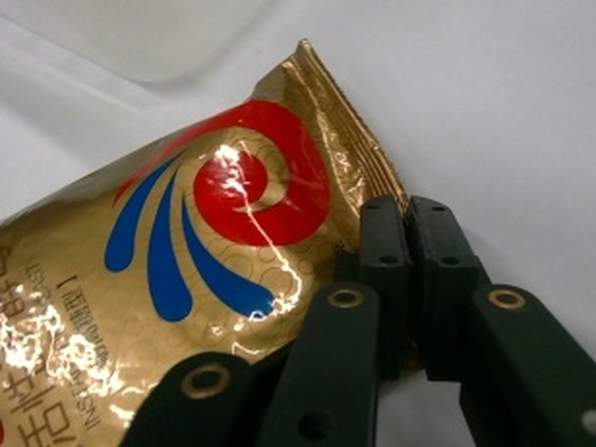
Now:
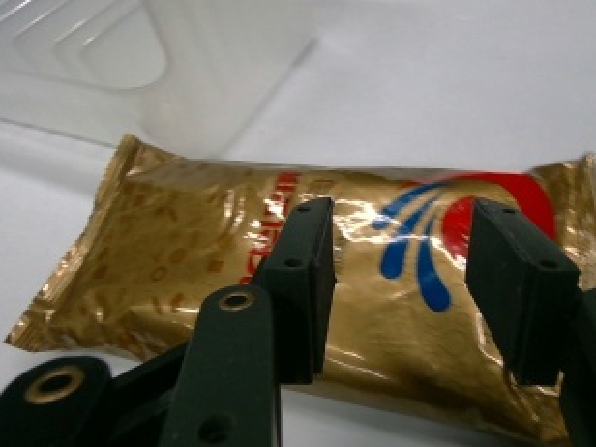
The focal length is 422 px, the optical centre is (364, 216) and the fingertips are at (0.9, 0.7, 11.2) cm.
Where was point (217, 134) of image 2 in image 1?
[195, 50]
